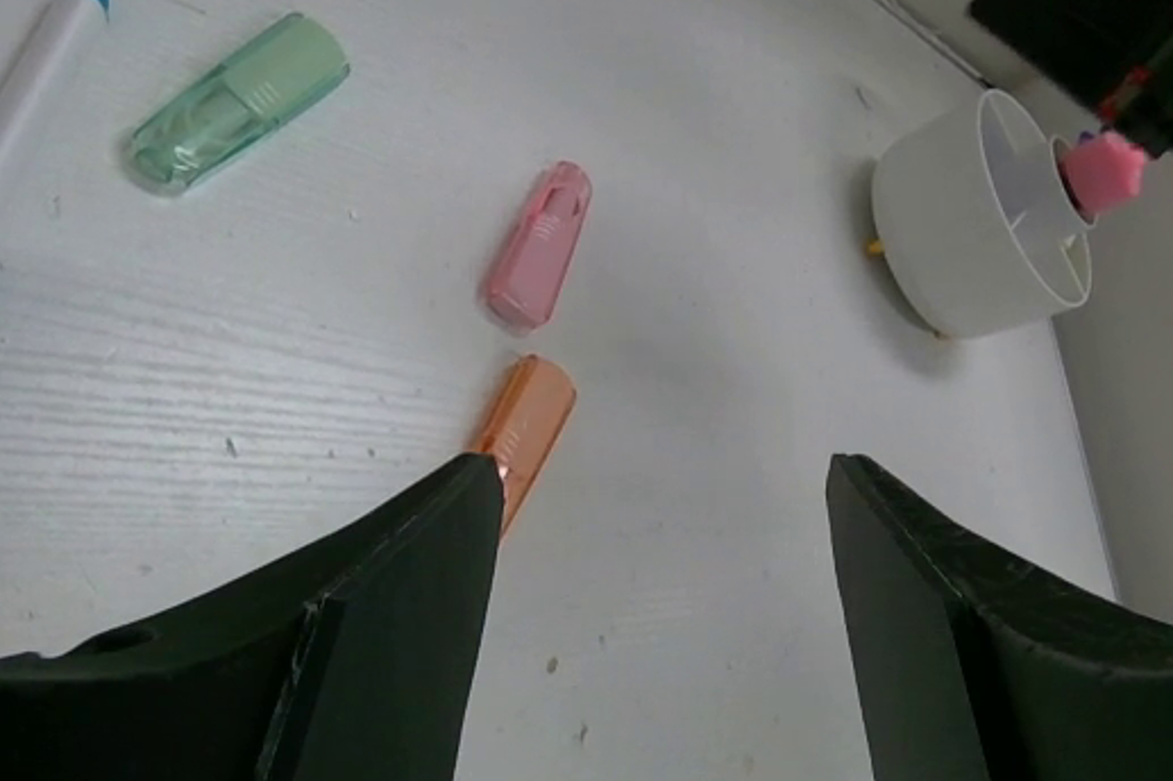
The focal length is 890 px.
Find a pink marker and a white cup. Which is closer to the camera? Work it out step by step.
Pink marker: at (532, 269), depth ≈ 34.7 cm
White cup: at (949, 180), depth ≈ 52.4 cm
Compare the depths: 34.7 < 52.4
Closer: pink marker
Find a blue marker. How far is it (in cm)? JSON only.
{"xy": [12, 128], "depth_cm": 23.5}
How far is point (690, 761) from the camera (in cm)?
34.3
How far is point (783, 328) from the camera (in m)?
0.480
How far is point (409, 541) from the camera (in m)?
0.103
